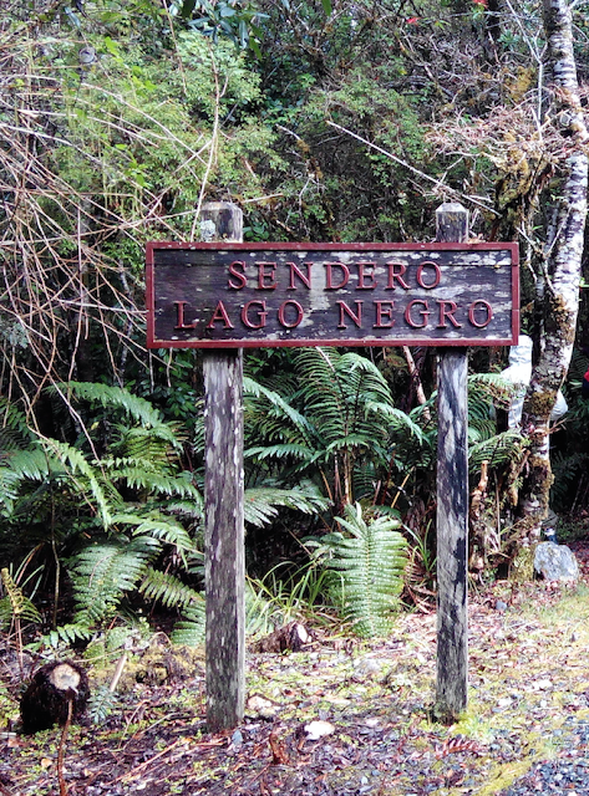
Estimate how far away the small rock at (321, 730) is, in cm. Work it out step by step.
Edge pixels: (305, 736), (334, 726)
Actual size ~ 13.6 cm
Apparent size = sqrt((334 - 305)**2 + (736 - 726)**2) = 31 px
Focal length ~ 720 px
Depth = focal length * actual size / apparent size = 720 * 13.6 / 31 = 315.9 cm
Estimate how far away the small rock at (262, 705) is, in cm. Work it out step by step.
Edge pixels: (247, 702), (276, 714)
Actual size ~ 15.6 cm
Apparent size = sqrt((276 - 247)**2 + (714 - 702)**2) = 31 px
Depth = focal length * actual size / apparent size = 720 * 15.6 / 31 = 362.3 cm
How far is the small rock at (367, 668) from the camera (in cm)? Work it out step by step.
Edge pixels: (354, 668), (381, 665)
Actual size ~ 15.2 cm
Apparent size = sqrt((381 - 354)**2 + (668 - 665)**2) = 27 px
Depth = focal length * actual size / apparent size = 720 * 15.2 / 27 = 405.3 cm
